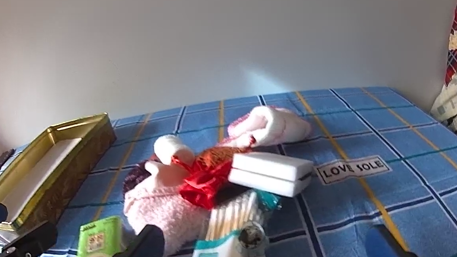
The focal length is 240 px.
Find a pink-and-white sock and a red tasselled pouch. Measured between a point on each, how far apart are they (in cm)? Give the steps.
Pink-and-white sock: at (271, 124), depth ≈ 26.1 cm
Red tasselled pouch: at (206, 182), depth ≈ 20.5 cm
Difference across the image ≈ 8.1 cm
Depth difference = 26.1 - 20.5 = 5.6 cm
Total distance = √(difference across the image² + depth difference²) = √(8.1² + 5.6²) = 9.8 cm
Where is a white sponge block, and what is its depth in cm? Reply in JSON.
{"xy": [271, 174], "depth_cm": 19.4}
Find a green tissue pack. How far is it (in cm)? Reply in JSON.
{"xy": [98, 241], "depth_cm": 17.1}
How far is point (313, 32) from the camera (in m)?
0.442
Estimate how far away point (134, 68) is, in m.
0.423
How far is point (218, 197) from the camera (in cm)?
21.1
